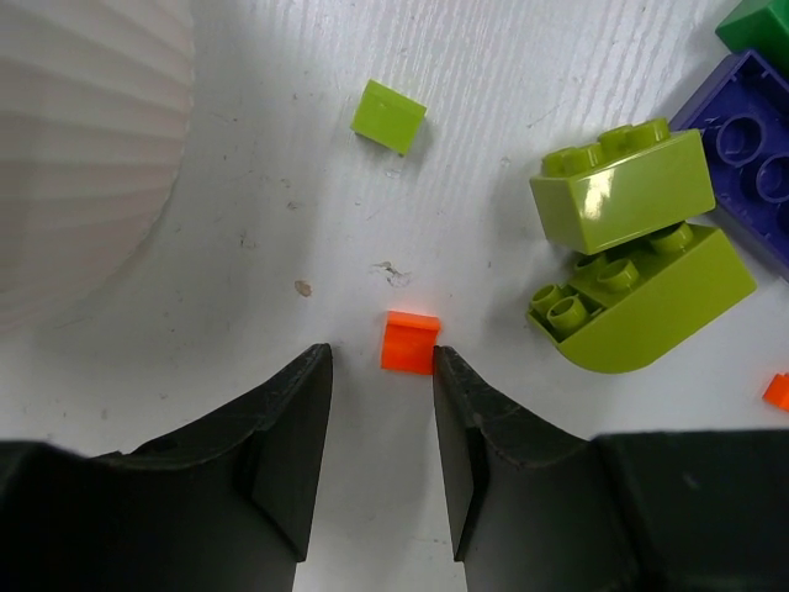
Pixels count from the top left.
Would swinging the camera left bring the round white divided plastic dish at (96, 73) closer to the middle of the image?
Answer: yes
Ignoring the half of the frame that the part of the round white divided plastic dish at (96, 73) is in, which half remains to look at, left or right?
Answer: right
